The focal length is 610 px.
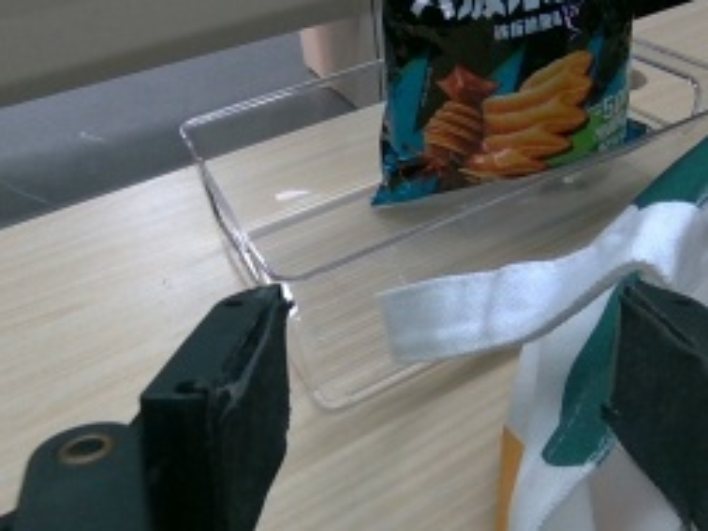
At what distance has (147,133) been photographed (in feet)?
6.342

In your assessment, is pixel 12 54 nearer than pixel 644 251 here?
No

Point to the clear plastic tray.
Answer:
(273, 212)

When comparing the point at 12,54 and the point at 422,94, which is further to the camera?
the point at 12,54

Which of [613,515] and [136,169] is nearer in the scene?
[613,515]

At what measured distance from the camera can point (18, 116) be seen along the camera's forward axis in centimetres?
213.2

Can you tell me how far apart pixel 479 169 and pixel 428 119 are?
4.0cm

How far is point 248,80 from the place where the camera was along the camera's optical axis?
2.164 m

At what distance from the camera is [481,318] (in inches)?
6.60

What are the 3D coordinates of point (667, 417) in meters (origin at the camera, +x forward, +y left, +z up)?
(0.081, -0.044, -0.021)

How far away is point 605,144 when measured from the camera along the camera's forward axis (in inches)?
12.87

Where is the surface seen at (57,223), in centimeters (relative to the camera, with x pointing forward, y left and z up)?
(41.5, 19.2, 2.7)

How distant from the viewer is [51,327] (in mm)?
338

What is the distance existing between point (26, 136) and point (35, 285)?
1.885 m

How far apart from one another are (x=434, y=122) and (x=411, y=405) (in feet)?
0.497

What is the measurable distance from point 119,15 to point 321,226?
122.4 cm

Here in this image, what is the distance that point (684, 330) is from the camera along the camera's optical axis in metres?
0.080

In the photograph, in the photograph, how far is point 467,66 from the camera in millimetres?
303
